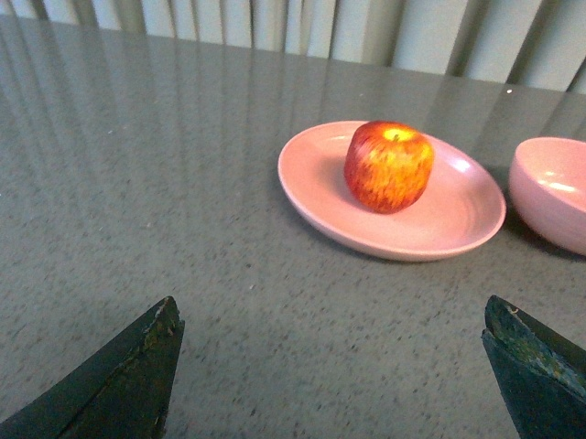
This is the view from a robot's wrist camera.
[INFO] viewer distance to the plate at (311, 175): 34.0 centimeters
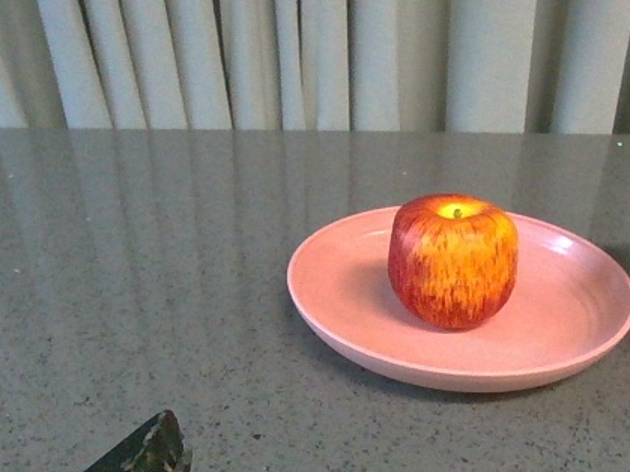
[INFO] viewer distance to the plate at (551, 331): 32.0 centimeters
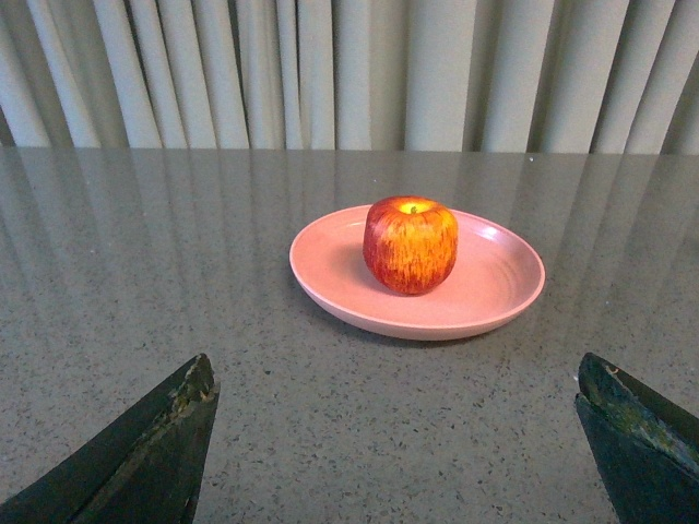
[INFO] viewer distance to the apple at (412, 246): 29.6 centimeters
